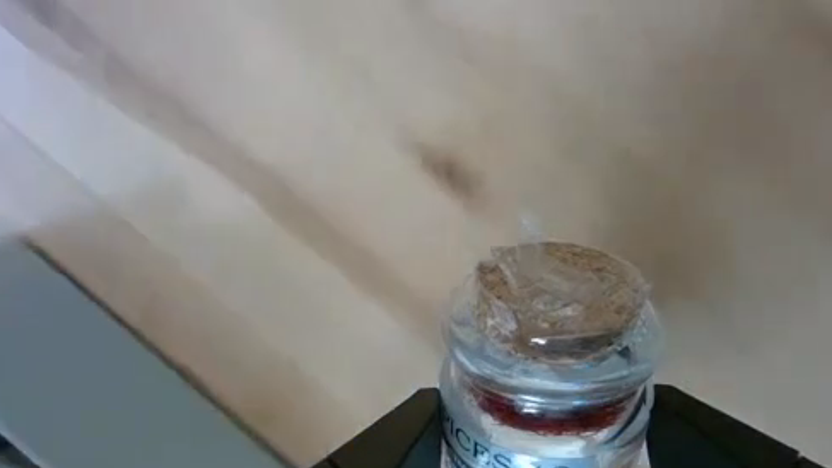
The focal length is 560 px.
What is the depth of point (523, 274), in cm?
9.7
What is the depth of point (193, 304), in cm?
19.7
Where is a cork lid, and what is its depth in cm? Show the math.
Pixel: (561, 296)
Opposite edges: (476, 297), (643, 306)
Size in the image = √((643 − 476)² + (306 − 297)²) = 167 px
Actual size ≈ 2.8 cm
Depth = focal length × actual size / size in the image = 560 × 2.8 / 167 = 9.4 cm
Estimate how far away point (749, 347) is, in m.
0.129
